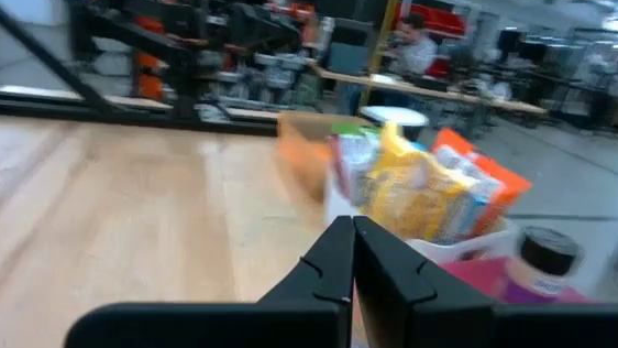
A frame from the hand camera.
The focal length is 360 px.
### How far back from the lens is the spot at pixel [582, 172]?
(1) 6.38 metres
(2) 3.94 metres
(2) 3.94 metres

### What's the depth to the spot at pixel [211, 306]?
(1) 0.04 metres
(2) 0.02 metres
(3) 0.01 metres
(1) 0.04 metres

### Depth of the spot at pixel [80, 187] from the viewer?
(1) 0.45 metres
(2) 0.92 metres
(1) 0.45 metres

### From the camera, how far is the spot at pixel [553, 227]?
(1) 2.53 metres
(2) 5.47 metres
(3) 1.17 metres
(1) 2.53 metres

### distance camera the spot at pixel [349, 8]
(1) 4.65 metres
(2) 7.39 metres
(1) 4.65 metres

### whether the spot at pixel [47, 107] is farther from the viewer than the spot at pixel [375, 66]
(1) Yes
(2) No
(2) No

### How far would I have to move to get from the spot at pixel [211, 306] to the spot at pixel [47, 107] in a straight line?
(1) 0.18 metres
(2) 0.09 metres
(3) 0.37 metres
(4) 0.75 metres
(4) 0.75 metres

